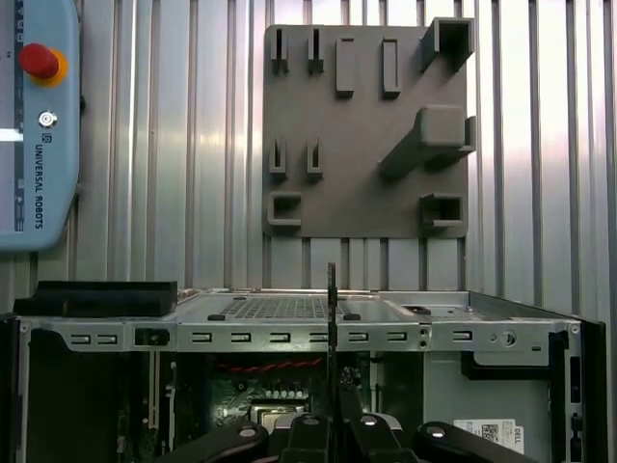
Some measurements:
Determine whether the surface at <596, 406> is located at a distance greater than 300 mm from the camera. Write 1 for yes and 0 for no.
0

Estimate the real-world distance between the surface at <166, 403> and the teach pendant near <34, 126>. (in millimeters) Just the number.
281

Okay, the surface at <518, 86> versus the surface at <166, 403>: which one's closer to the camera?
surface at <166, 403>

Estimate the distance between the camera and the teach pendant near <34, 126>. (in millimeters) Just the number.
354

